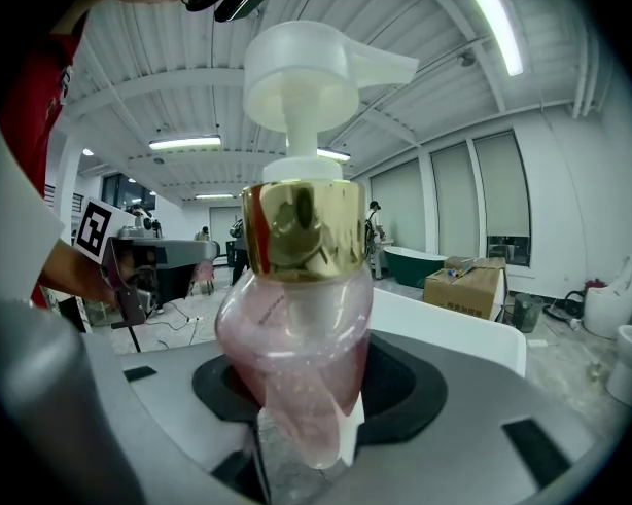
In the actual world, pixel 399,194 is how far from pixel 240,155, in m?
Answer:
roughly 3.82m
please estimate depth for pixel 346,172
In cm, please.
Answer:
I'd estimate 409cm.
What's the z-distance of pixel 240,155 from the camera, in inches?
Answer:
116in from the camera.
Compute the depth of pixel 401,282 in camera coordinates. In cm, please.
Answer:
265cm.
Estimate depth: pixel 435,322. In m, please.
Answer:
It's roughly 0.55m from the lens.
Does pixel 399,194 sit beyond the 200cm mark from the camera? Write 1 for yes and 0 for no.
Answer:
1
